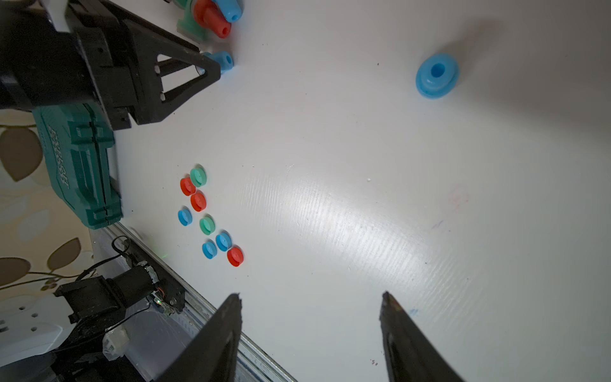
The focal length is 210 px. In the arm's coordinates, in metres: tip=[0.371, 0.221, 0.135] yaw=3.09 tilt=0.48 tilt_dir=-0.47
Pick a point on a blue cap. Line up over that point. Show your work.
Blue cap: at (438, 73)
Spot straight below the gripper: (368, 210)
Gap right in the picture ~ 0.040 m
Gap up in the picture ~ 0.103 m
Picture right, in the arm's axes = (cos(yaw), sin(yaw)) = (cos(3.09), sin(3.09)) = (-0.999, 0.052)
Picture up, in the arm's axes = (-sin(yaw), cos(yaw)) = (-0.052, -0.999)
Move = gap right * picture right + gap up * picture up = 0.040 * (-0.999, 0.052) + 0.103 * (-0.052, -0.999) = (-0.045, -0.101) m
Goal = tip + move = (0.371, 0.221) + (-0.045, -0.101) = (0.326, 0.120) m
Distance to move = sqrt((-0.045)**2 + (-0.101)**2) = 0.111 m
Lined up to begin with (within 0.02 m)? 0.111 >= 0.02, so no
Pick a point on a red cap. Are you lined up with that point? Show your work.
Red cap: at (187, 187)
Spot straight below the gripper: (368, 210)
Gap right in the picture ~ -0.270 m
Gap up in the picture ~ -0.016 m (measured in the arm's xy plane; from this camera angle, the point appears above the landing spot)
Picture right, in the arm's axes = (cos(yaw), sin(yaw)) = (cos(3.09), sin(3.09)) = (-0.999, 0.052)
Picture up, in the arm's axes = (-sin(yaw), cos(yaw)) = (-0.052, -0.999)
Move = gap right * picture right + gap up * picture up = -0.270 * (-0.999, 0.052) + (-0.016) * (-0.052, -0.999) = (0.271, 0.002) m
Goal = tip + move = (0.371, 0.221) + (0.271, 0.002) = (0.642, 0.223) m
Distance to move = sqrt(0.271**2 + 0.002**2) = 0.271 m
Lined up (within 0.02 m)? 0.271 >= 0.02, so no
